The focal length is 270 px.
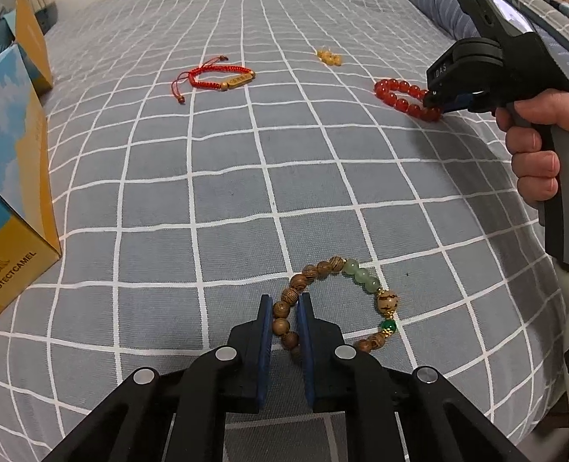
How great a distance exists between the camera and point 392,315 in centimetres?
12.4

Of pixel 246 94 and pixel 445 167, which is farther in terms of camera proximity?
pixel 246 94

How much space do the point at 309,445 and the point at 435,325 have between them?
9.0 centimetres

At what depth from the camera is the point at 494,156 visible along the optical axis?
0.208 metres

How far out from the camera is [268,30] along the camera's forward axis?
0.351 meters

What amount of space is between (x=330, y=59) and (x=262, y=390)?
339 mm

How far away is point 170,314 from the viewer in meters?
0.119

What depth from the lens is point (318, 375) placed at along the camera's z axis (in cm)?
6.9

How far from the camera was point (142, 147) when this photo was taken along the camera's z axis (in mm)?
171

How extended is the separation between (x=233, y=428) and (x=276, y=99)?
0.232 meters

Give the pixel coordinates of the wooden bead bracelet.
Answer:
(369, 286)

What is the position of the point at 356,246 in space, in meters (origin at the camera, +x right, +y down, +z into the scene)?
(0.040, 0.009, 0.145)

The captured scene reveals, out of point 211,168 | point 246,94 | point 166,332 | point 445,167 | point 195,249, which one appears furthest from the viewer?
point 246,94

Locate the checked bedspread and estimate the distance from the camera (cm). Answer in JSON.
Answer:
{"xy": [200, 165], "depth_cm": 16.6}

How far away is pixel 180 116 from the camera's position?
0.629 ft

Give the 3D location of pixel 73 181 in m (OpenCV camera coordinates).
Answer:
(-0.160, -0.040, 0.152)

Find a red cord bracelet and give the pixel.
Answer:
(217, 77)

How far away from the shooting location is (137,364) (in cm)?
10.2

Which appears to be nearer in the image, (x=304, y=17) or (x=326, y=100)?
(x=326, y=100)

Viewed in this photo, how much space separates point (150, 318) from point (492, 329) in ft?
0.645
